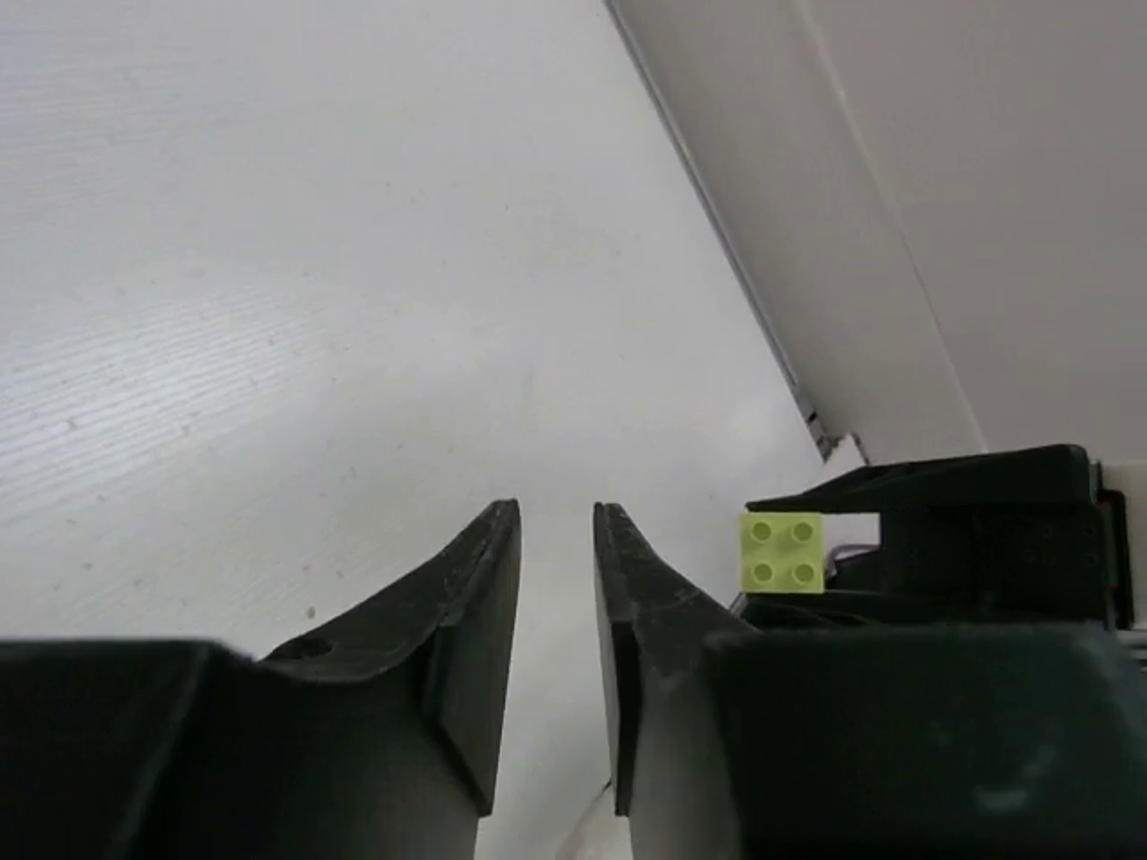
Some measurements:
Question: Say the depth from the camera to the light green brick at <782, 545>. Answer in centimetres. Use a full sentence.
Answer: From the lens, the light green brick at <782, 545> is about 27.7 centimetres away.

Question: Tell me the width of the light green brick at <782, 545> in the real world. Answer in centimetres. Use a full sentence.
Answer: A grasp on the light green brick at <782, 545> requires a jaw opening of about 3.2 centimetres.

